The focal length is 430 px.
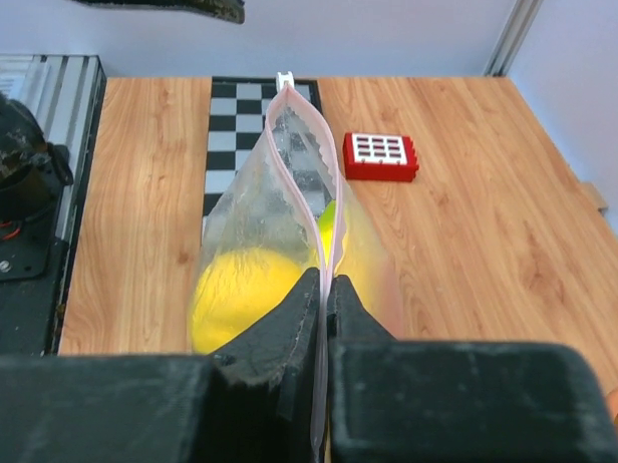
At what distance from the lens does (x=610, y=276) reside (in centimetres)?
53.9

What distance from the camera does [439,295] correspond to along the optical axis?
0.504 m

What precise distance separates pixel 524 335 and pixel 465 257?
11.7 centimetres

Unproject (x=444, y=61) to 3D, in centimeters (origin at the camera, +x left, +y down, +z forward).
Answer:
(-26.3, -32.8, 80.7)

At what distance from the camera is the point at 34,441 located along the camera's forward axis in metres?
0.032

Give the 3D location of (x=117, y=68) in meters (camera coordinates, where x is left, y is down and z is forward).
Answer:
(0.315, -0.270, 0.736)

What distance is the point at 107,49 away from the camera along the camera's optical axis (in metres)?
0.709

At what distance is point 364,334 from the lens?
89mm

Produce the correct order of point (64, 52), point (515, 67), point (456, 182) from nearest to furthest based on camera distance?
point (456, 182) → point (64, 52) → point (515, 67)

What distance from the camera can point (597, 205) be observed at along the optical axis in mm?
613

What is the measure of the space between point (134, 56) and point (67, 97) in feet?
0.434

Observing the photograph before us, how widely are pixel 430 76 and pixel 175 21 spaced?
44.3cm

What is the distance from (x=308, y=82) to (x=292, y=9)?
0.424 feet

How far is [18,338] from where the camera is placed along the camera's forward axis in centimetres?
44.1

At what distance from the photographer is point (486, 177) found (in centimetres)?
62.9

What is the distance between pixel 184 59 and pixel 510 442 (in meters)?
0.797

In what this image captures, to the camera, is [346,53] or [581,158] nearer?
[581,158]

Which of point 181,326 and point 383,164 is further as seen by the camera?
point 383,164

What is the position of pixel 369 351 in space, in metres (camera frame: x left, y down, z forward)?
(-0.005, 0.010, 0.035)

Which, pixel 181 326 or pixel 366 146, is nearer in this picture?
pixel 181 326

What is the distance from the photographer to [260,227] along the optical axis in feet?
0.811

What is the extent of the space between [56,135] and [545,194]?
698 millimetres

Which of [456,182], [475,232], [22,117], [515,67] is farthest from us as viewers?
[515,67]
